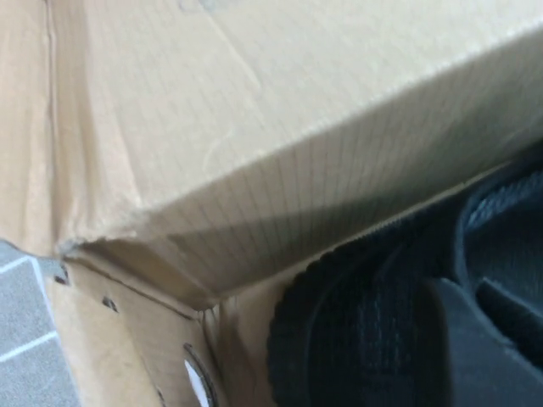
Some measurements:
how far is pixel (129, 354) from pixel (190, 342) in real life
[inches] 3.6
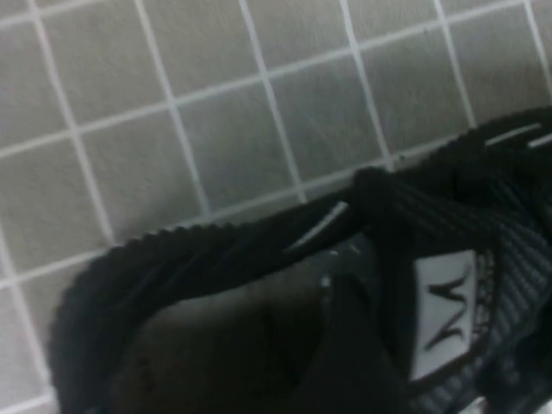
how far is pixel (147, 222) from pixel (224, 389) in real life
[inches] 2.9
